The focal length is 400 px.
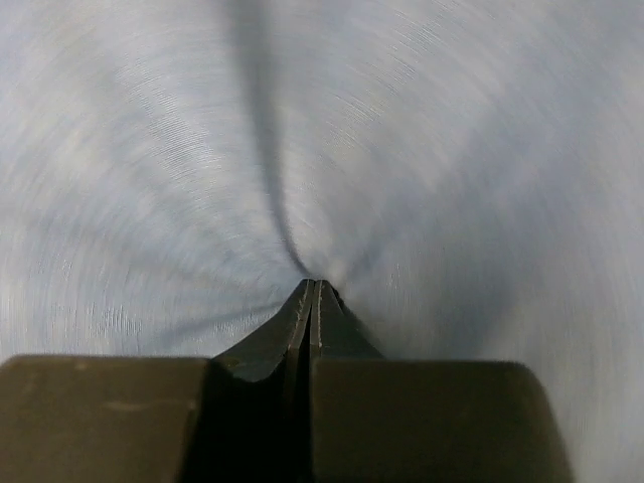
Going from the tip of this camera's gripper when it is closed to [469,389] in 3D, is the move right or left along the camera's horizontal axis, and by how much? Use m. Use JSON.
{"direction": "right", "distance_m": 0.017}

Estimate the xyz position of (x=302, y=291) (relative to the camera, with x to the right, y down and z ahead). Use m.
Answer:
(-0.009, 0.017, 0.131)

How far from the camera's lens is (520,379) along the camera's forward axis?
0.033m

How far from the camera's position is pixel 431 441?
0.097 feet

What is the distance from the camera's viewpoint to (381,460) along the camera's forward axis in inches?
1.14

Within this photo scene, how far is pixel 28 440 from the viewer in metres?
0.030

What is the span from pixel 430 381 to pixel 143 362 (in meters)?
0.024

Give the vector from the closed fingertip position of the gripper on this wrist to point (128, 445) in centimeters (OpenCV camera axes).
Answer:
(-0.9, -0.4, -12.0)

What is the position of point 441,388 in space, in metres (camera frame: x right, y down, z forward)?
(0.009, 0.012, 0.032)

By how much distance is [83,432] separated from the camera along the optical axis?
30 millimetres

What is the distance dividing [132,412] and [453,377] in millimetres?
26

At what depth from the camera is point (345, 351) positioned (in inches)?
3.22

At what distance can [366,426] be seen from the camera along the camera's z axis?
0.030 metres

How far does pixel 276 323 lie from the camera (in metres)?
0.099

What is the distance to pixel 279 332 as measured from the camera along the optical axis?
93mm

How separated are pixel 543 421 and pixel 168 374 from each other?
0.101 feet

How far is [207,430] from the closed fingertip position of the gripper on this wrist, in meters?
0.115

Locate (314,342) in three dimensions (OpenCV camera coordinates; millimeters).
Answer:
(-4, 23, 87)
